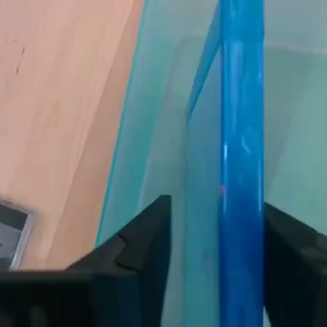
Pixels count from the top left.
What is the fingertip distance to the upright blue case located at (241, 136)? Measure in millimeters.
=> 44 mm.
